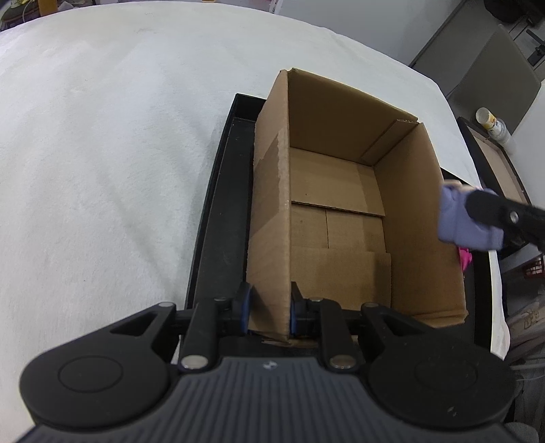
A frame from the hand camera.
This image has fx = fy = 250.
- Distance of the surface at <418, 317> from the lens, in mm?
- 183 mm
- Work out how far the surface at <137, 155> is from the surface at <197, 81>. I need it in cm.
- 13.7 cm
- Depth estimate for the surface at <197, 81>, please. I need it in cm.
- 28.1 cm
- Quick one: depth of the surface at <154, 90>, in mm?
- 259 mm
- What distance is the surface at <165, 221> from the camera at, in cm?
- 20.8 cm
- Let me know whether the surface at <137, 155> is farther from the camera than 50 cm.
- No
